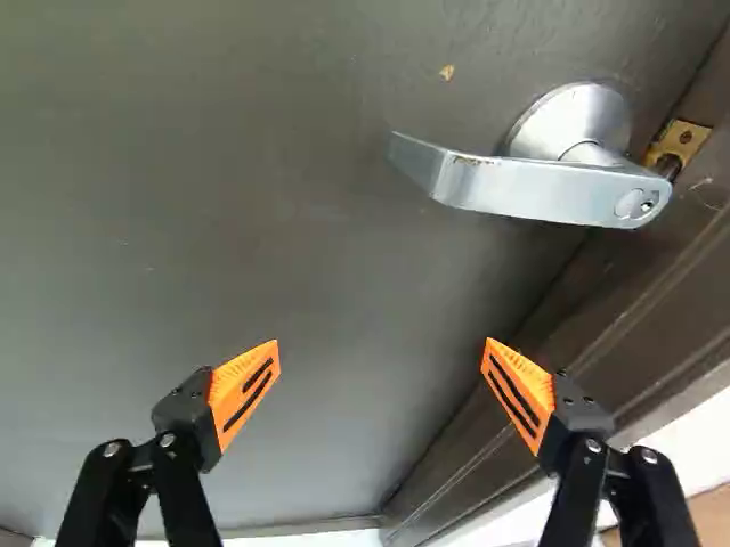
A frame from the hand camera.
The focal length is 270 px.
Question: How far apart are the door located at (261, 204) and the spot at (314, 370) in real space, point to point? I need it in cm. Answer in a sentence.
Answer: The 3D distance between the door located at (261, 204) and the spot at (314, 370) comes to 15.7 centimetres.

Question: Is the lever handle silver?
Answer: Yes, the lever handle is silver.

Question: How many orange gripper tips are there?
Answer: There are two orange gripper tips.

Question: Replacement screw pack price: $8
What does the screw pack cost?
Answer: It costs $8.

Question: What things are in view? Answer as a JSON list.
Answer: ["door", "lever handle", "brass plate", "door frame", "gripper fingers"]

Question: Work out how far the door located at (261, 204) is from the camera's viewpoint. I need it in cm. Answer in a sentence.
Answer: The door located at (261, 204) lies at roughly 14.8 centimetres from the camera.

